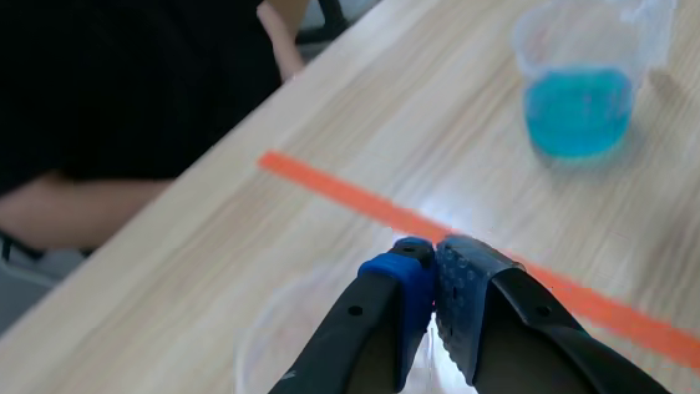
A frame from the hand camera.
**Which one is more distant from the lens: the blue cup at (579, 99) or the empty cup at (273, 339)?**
That's the blue cup.

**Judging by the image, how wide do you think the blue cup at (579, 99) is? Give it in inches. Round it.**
Probably around 3 inches.

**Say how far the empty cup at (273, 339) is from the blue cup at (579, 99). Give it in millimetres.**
It's about 242 millimetres.

